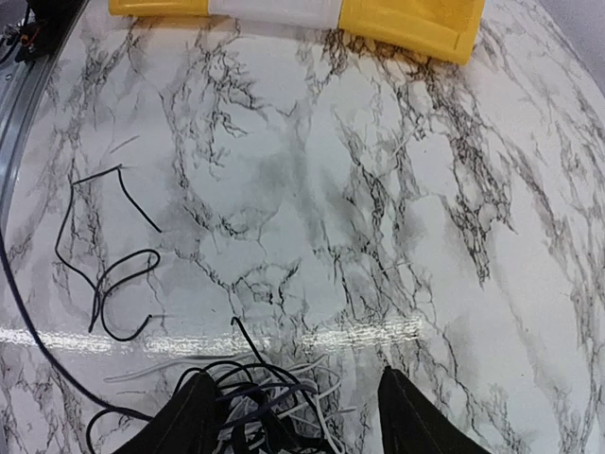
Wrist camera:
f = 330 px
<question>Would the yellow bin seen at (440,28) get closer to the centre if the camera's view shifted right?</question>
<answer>yes</answer>
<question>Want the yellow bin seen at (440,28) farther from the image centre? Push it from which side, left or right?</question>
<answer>left</answer>
